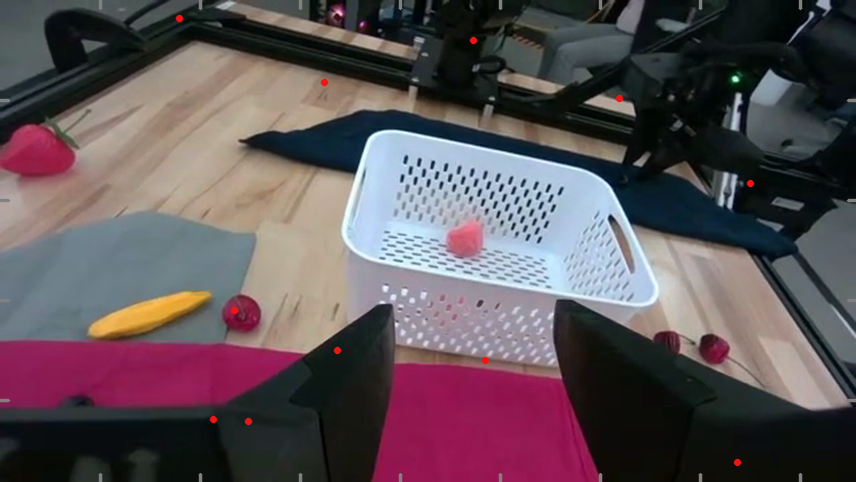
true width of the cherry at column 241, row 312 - 2.6 cm
